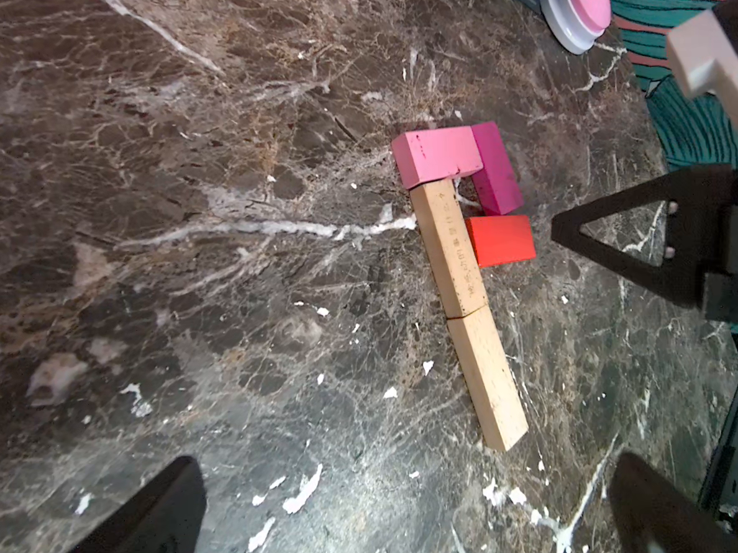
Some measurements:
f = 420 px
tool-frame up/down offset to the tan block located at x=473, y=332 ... 66 millimeters down.
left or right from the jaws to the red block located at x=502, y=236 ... Right.
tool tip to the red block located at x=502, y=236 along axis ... 181 millimeters.
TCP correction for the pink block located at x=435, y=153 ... 20 millimeters right / 17 millimeters up.
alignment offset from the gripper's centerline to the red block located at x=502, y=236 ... 65 millimeters right / 33 millimeters down.
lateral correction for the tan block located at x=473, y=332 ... Right.
